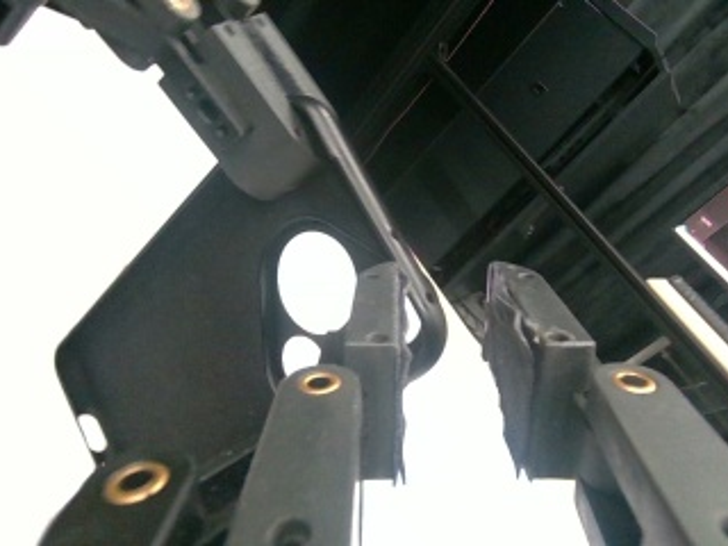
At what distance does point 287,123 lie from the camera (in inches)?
5.09

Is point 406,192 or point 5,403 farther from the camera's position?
point 406,192

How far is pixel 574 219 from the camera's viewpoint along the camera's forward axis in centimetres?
109.8

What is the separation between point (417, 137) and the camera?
1.542m

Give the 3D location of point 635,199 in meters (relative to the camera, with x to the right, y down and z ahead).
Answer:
(1.071, -0.291, 1.862)

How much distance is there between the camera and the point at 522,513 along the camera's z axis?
38.6cm

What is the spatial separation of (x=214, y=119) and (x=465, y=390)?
38.6 cm

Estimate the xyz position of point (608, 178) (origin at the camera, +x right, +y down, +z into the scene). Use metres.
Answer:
(0.986, -0.381, 1.915)

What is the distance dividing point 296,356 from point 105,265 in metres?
0.213

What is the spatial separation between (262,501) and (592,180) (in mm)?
2036

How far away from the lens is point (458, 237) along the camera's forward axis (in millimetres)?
1626

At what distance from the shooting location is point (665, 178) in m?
1.796

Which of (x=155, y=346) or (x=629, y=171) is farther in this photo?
(x=629, y=171)

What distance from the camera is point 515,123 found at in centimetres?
146.1

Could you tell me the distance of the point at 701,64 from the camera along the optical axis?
1713 mm

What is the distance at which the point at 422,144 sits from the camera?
1.541m

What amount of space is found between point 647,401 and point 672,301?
1294 mm

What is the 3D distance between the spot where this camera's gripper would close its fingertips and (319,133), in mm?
60

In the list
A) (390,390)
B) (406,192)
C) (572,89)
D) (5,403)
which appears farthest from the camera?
(406,192)

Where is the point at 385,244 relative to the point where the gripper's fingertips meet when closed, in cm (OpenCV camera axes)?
(-1.1, -1.6, 2.3)

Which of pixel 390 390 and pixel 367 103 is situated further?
pixel 367 103

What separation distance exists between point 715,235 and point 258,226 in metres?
1.641

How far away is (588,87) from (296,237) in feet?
4.770

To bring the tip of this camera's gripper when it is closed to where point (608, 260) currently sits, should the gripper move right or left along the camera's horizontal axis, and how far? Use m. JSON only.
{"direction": "right", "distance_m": 0.520}

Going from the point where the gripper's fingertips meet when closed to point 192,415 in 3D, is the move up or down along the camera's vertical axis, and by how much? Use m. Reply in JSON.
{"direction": "down", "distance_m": 0.038}

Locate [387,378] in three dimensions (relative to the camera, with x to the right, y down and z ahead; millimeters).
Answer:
(4, 15, 72)

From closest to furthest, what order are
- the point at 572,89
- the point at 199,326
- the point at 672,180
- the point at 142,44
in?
1. the point at 142,44
2. the point at 199,326
3. the point at 572,89
4. the point at 672,180
